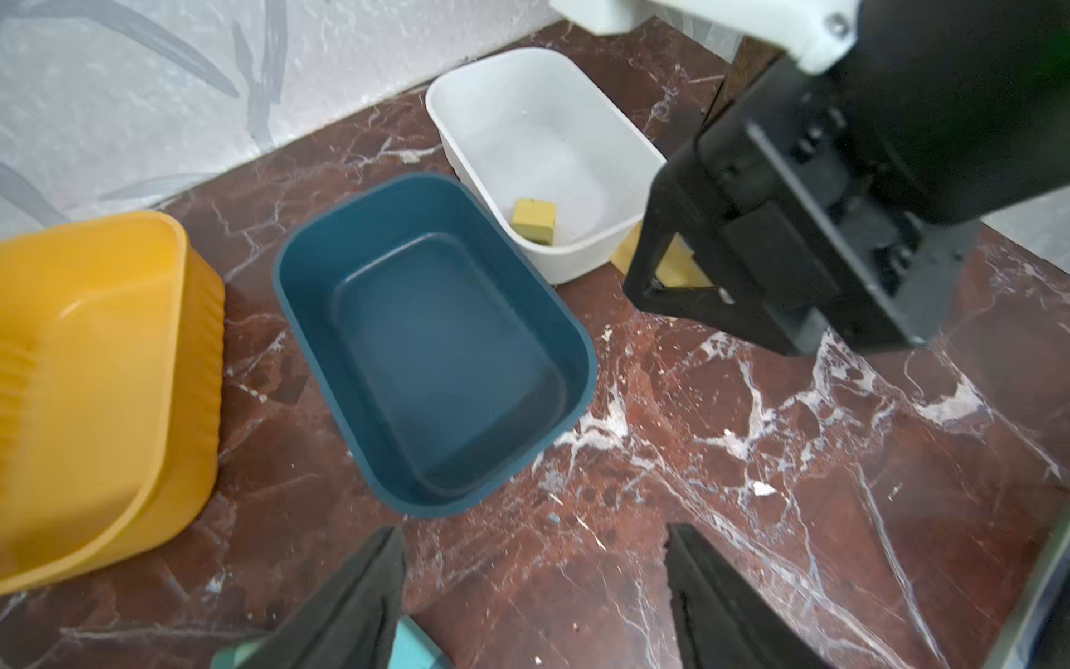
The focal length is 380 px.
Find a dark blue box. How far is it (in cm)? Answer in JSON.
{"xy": [291, 288], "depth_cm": 28.3}
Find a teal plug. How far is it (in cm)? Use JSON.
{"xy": [414, 650], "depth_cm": 21.7}
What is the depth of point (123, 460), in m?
0.278
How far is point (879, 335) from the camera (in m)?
0.085
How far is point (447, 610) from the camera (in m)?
0.246
